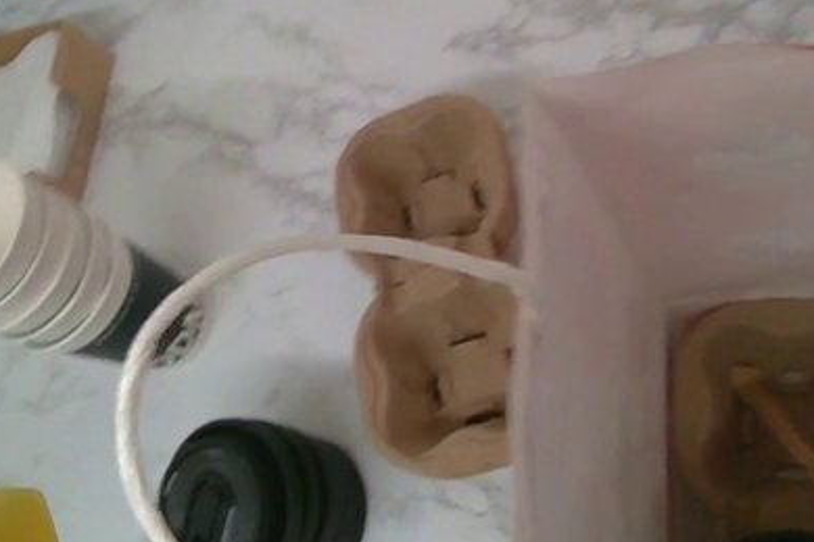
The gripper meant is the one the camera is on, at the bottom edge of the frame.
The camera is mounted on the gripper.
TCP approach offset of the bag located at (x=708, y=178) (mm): 180
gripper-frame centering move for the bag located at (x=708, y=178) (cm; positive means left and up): [-8.0, -2.8]
